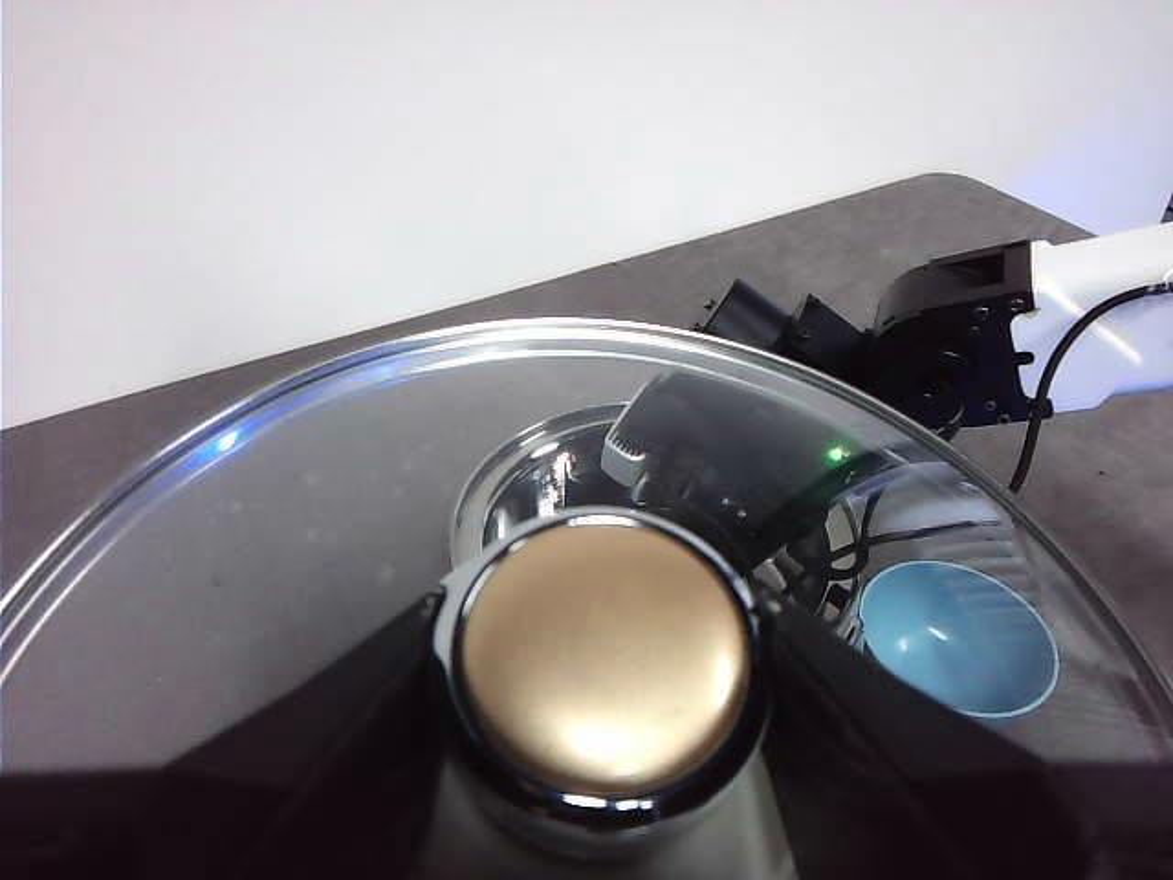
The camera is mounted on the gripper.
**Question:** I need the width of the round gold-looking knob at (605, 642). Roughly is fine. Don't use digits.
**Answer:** four centimetres

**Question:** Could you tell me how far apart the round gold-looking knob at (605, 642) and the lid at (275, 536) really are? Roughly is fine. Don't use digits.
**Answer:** ten centimetres

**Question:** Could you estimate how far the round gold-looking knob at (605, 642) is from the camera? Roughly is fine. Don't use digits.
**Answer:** ten centimetres

